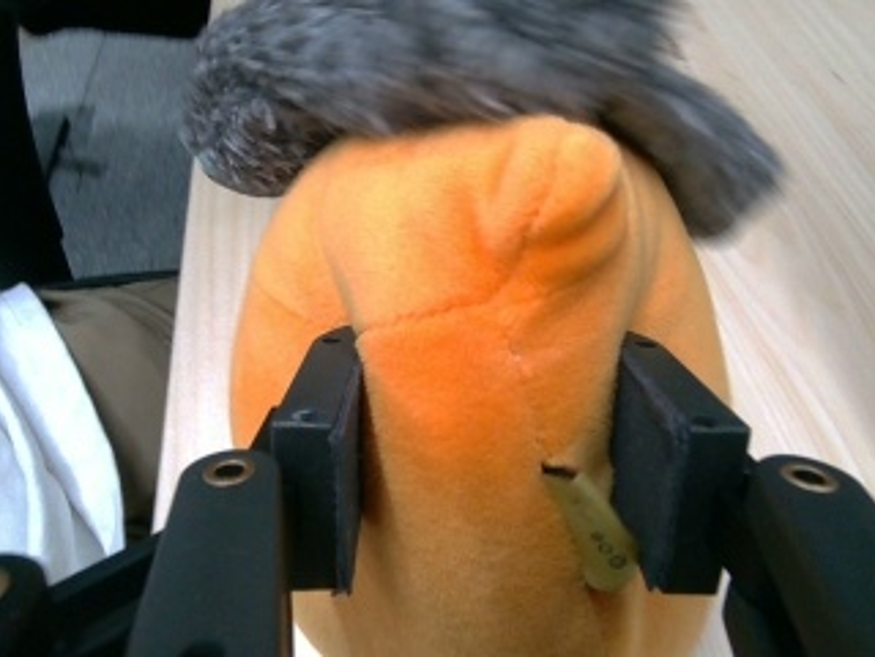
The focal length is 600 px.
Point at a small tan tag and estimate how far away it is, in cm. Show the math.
Position in the image: (594, 526)
Edges: (577, 471), (613, 588)
Size in pixels = √((613 - 577)² + (588 - 471)²) = 122 px
True size ≈ 1.8 cm
Distance = focal length × true size / size in pixels = 600 × 1.8 / 122 = 8.9 cm
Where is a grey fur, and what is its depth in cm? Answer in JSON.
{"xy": [458, 69], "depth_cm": 8.3}
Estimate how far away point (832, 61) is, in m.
0.34
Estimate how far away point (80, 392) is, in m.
0.28
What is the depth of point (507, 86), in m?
0.09
